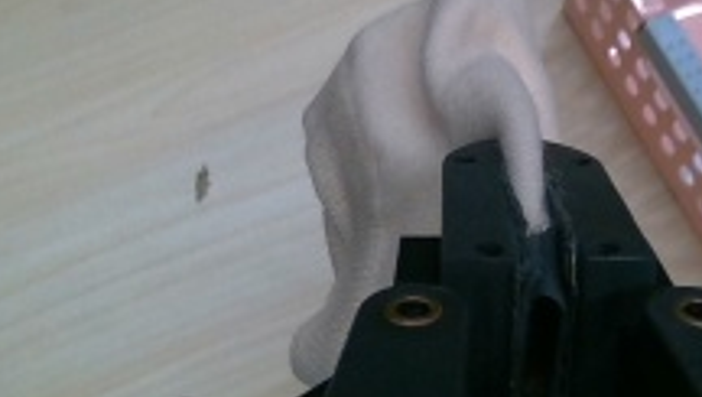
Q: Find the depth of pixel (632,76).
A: 28.4 cm, roughly.
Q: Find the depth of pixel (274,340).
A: 29.1 cm, roughly.
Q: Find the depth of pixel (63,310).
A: 30.1 cm, roughly.
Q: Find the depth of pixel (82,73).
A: 33.4 cm, roughly.
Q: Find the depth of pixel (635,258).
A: 7.7 cm, roughly.
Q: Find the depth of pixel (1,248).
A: 31.1 cm, roughly.
